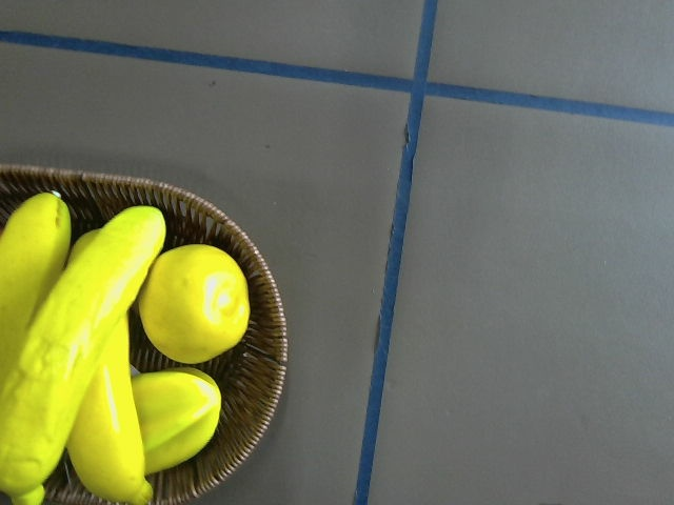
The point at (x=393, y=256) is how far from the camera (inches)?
~14.8 inches
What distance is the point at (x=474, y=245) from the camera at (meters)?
~0.374 meters
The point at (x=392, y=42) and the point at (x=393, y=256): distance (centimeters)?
~16.5 centimeters
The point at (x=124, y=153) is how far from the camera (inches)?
~15.1 inches
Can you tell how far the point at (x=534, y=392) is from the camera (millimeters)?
~373 millimeters
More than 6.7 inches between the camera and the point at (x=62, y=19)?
Yes
